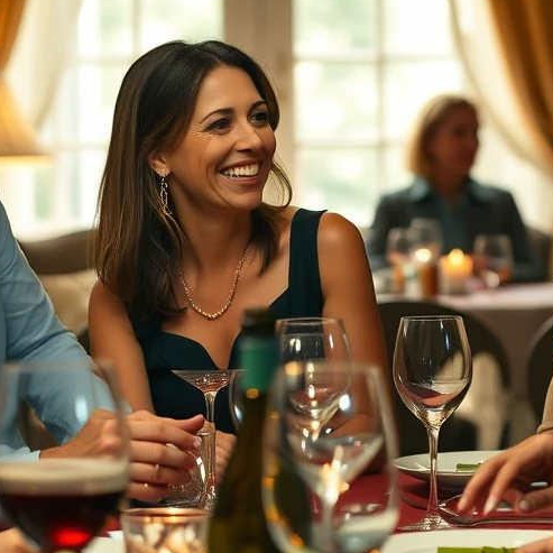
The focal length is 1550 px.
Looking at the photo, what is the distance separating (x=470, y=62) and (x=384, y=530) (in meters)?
5.90

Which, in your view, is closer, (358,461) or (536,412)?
(358,461)

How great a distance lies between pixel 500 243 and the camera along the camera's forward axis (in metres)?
5.56

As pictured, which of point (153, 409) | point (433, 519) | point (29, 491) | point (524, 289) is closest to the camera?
point (29, 491)

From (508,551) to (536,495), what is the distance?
0.14 metres

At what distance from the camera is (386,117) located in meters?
7.01

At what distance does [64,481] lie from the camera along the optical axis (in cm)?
110

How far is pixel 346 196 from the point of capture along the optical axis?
23.1 feet

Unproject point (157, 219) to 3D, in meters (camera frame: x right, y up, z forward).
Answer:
(-0.22, 0.11, 2.93)

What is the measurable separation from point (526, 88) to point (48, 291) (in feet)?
8.78

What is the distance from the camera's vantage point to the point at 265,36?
694 centimetres

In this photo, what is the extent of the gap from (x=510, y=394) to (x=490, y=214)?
5.13ft

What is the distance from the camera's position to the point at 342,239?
290 cm

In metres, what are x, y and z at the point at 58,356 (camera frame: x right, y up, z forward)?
(-0.35, -0.13, 2.53)

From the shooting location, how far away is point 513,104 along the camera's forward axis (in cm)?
687

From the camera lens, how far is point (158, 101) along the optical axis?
292cm

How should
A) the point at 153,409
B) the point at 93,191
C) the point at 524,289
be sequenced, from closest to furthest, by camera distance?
the point at 153,409, the point at 524,289, the point at 93,191

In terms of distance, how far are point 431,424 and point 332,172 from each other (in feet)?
16.9

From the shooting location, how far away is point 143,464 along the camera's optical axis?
1.78m

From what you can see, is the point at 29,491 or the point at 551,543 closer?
the point at 29,491

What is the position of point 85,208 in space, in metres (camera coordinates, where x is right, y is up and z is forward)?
(-0.87, 0.31, 7.10)

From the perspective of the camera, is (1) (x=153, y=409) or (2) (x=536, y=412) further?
(2) (x=536, y=412)

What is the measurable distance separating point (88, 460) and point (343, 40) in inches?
236
